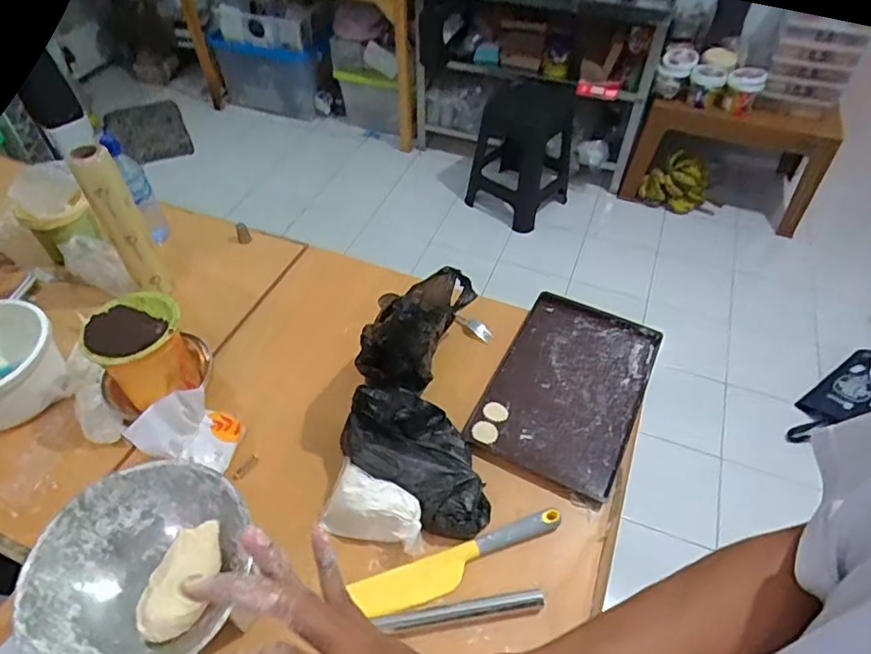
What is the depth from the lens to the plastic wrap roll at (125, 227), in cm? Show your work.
Edges: (82, 145), (161, 292)
Actual size across the line of sight ≈ 29.5 cm
Size in the image = √((161 - 82)² + (292 - 145)²) = 167 px
Focal length ≈ 560 px
Distance = focal length × actual size / size in the image = 560 × 29.5 / 167 = 98.9 cm
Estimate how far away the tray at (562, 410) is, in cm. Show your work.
Edges: (597, 308), (532, 473)
Actual size across the line of sight ≈ 30.8 cm
Size in the image = √((597 - 532)² + (473 - 308)²) = 177 px
Distance = focal length × actual size / size in the image = 560 × 30.8 / 177 = 97.4 cm
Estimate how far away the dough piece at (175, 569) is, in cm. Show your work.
Edges: (212, 519), (154, 643)
Actual size across the line of sight ≈ 14.3 cm
Size in the image = √((212 - 154)² + (643 - 519)²) = 137 px
Distance = focal length × actual size / size in the image = 560 × 14.3 / 137 = 58.5 cm
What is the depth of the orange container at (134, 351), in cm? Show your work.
Edges: (114, 299), (158, 400)
Actual size across the line of sight ≈ 17.5 cm
Size in the image = √((158 - 114)² + (400 - 299)²) = 110 px
Distance = focal length × actual size / size in the image = 560 × 17.5 / 110 = 89.1 cm
